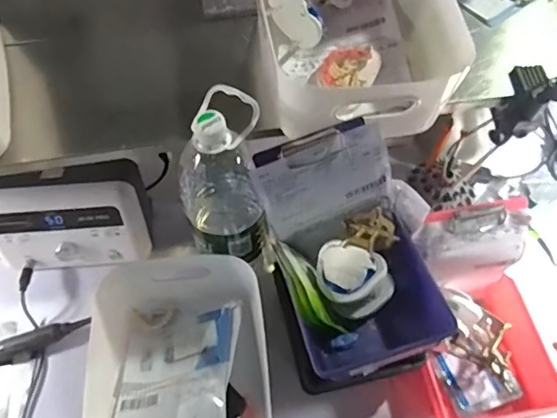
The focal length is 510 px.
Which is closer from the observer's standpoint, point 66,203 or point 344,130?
point 344,130

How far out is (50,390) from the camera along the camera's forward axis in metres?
0.69

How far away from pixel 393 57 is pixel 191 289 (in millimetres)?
412

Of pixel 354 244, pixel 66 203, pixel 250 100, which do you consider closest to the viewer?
pixel 250 100

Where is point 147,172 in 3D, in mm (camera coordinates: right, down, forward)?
(-209, -58, 797)

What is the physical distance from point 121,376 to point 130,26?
0.46m

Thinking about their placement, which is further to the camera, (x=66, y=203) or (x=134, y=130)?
(x=66, y=203)

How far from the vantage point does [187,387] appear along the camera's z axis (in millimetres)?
635

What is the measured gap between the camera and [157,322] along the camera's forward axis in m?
0.72

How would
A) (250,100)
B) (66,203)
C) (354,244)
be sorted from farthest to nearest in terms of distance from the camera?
1. (66,203)
2. (354,244)
3. (250,100)

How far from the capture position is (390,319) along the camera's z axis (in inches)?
23.41

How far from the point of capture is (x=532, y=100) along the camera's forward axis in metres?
0.61

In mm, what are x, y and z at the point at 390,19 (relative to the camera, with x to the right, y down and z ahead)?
(140, -239, 634)

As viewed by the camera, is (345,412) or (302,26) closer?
(302,26)

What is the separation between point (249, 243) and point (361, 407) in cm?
26.0

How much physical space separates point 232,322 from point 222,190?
0.604 feet

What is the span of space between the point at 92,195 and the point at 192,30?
25.3 cm

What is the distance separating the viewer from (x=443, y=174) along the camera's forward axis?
2.411 feet

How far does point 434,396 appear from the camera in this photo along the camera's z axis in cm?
65.9

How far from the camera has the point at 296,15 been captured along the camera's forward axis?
21.61 inches

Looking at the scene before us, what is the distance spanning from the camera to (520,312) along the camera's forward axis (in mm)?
696

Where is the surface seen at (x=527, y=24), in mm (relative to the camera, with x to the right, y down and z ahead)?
(339, -252, 693)

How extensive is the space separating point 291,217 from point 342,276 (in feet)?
0.29
